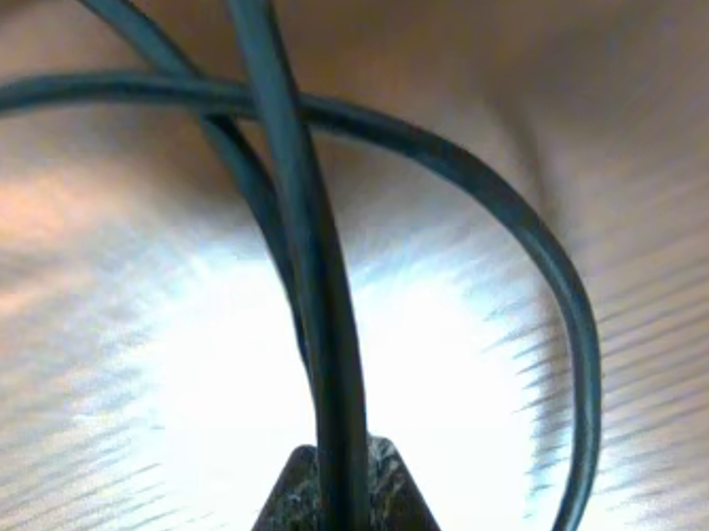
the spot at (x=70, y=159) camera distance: 11 cm.
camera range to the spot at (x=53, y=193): 11 cm.
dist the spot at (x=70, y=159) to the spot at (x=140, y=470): 6 cm.
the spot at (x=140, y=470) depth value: 13 cm.
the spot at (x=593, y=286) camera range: 12 cm.
